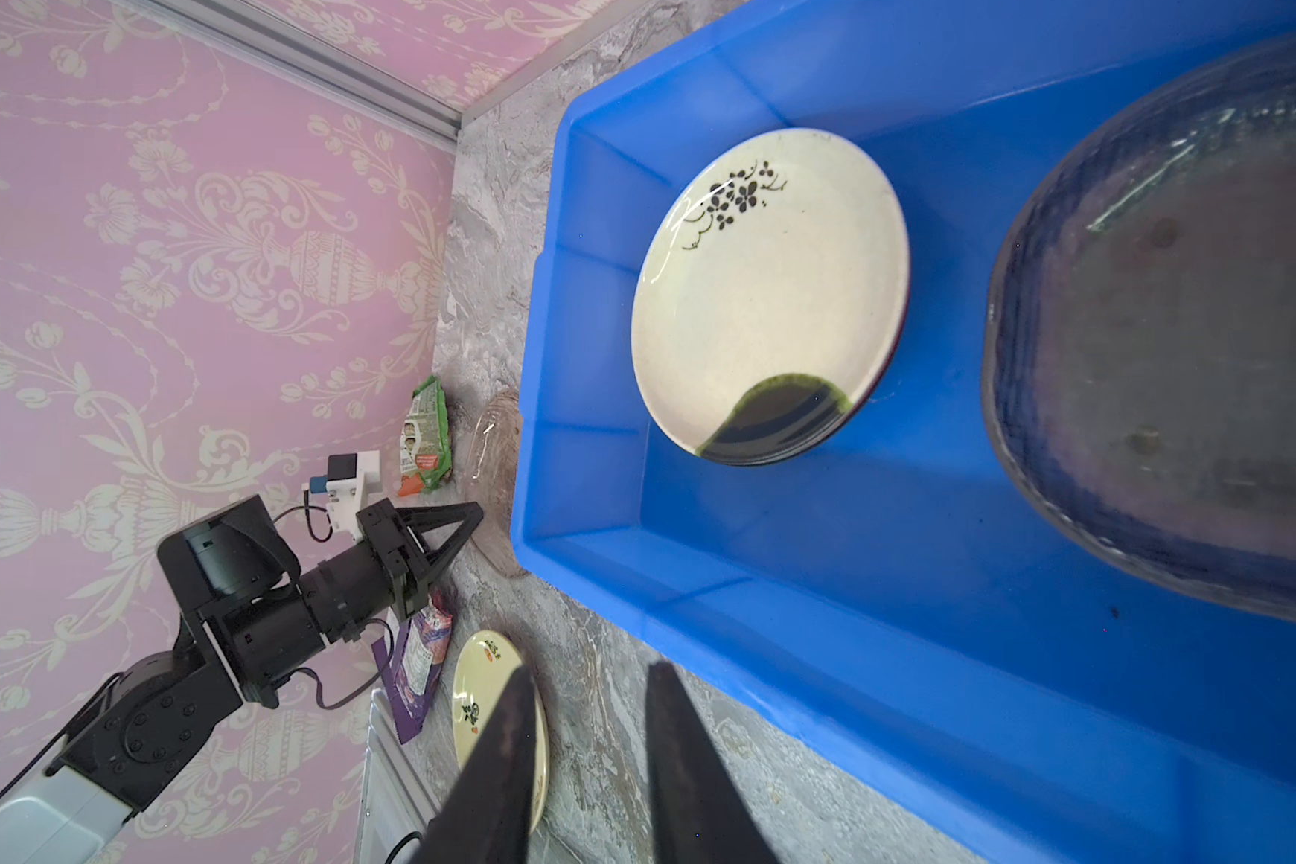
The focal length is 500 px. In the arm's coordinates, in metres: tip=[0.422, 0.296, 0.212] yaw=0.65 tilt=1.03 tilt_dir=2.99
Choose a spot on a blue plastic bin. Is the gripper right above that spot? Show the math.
Blue plastic bin: at (1073, 710)
Where the gripper would land: (918, 589)
Gap right in the image ≈ 0.044 m
Gap up in the image ≈ -0.032 m
Image right, in the arm's axes = (cos(yaw), sin(yaw)) = (cos(0.65), sin(0.65)) = (0.796, 0.605)
Image up, in the arm's axes = (-sin(yaw), cos(yaw)) = (-0.605, 0.796)
Move = gap right × image right + gap up × image up = 0.044 × (0.796, 0.605) + (-0.032) × (-0.605, 0.796) = (0.054, 0.001) m
New position = tip + move = (0.422, 0.296) + (0.054, 0.001) = (0.476, 0.297) m
Length of the move = √(0.054² + 0.001²) = 0.054 m
Lined up (within 0.02 m)? 0.054 ≥ 0.02, so no
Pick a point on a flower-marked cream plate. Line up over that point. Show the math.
Flower-marked cream plate: at (770, 295)
Where the gripper would land: (918, 589)
Gap right in the image ≈ -0.040 m
Gap up in the image ≈ 0.131 m
Image right, in the arm's axes = (cos(yaw), sin(yaw)) = (cos(0.65), sin(0.65)) = (0.796, 0.605)
Image up, in the arm's axes = (-sin(yaw), cos(yaw)) = (-0.605, 0.796)
Move = gap right × image right + gap up × image up = -0.040 × (0.796, 0.605) + 0.131 × (-0.605, 0.796) = (-0.111, 0.080) m
New position = tip + move = (0.422, 0.296) + (-0.111, 0.080) = (0.311, 0.376) m
Length of the move = √((-0.111)² + 0.080²) = 0.137 m
Already lined up (within 0.02 m)? 0.137 ≥ 0.02, so no
